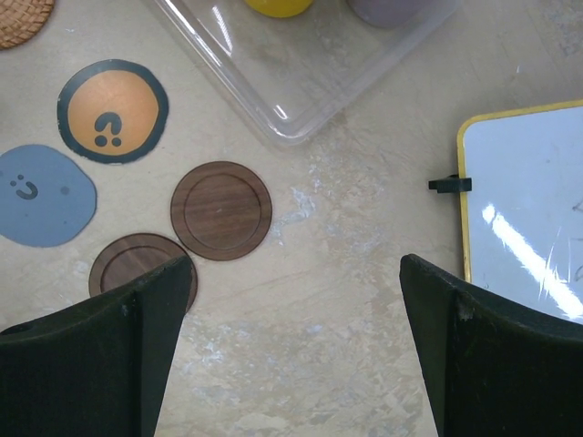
(1) If you stood behind the camera looking the way it points, which hand would be on the side of the mauve-grey cup: right or left?
Solution: right
(2) If someone wants to set a spoon beside the mauve-grey cup on the same side as the gripper, which side, left or right, in the camera's view should they use?
Solution: left
